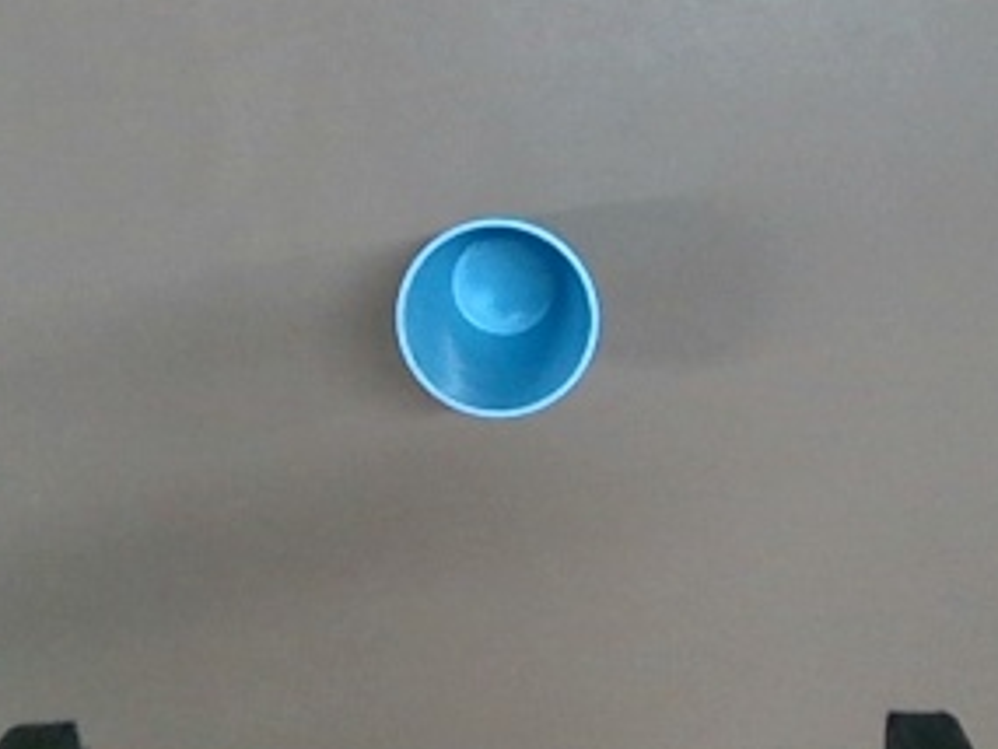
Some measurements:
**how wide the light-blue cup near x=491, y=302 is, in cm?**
It's about 9.0 centimetres across.

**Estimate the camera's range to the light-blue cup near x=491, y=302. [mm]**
It's about 624 millimetres away.

